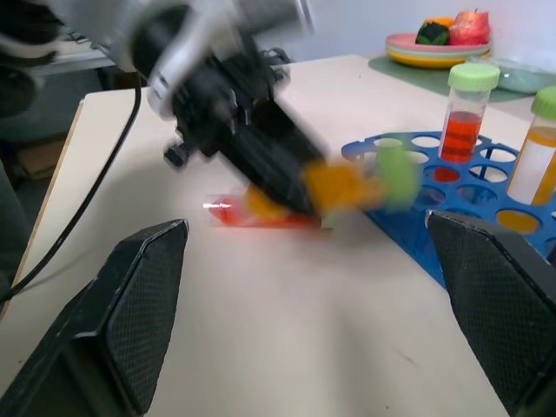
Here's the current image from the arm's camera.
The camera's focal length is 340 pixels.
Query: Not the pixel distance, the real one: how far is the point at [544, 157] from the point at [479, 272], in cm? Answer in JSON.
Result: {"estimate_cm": 19.2}
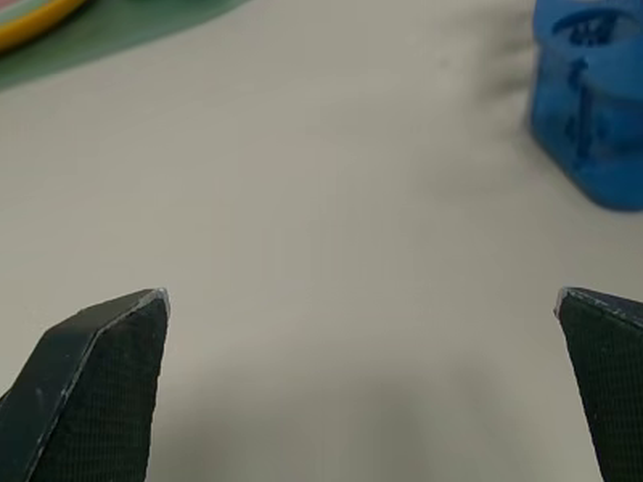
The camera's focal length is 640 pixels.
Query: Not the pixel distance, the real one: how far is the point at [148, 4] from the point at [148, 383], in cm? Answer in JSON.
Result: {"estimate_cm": 48.9}
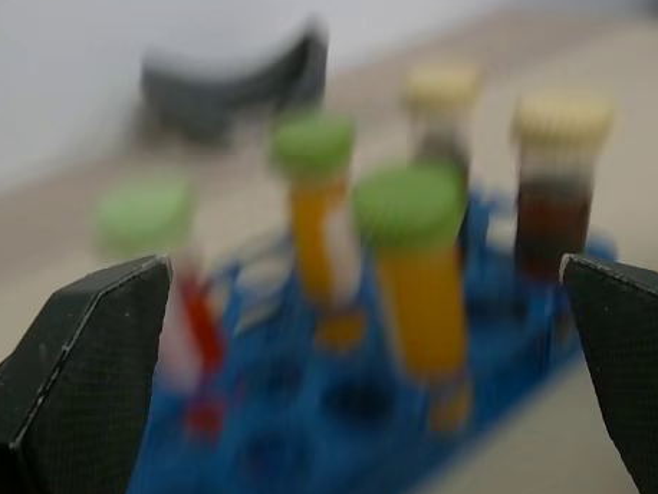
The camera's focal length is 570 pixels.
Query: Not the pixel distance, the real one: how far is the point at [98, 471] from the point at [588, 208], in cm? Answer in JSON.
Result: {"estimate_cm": 19.4}
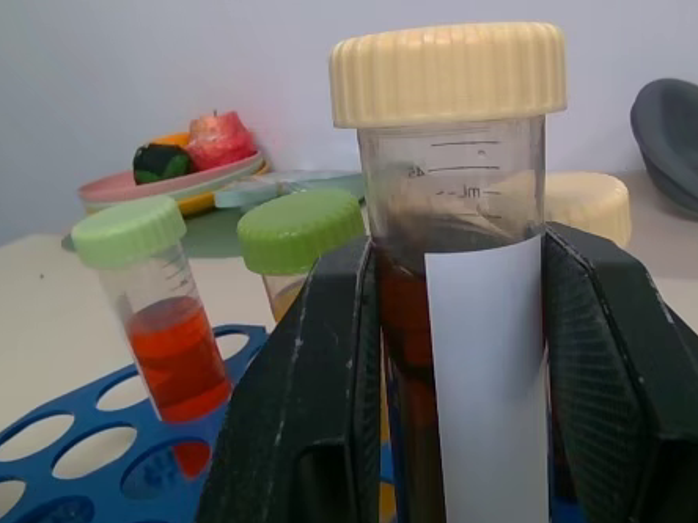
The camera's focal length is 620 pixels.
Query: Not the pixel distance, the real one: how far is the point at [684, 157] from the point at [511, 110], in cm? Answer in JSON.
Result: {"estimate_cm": 42.8}
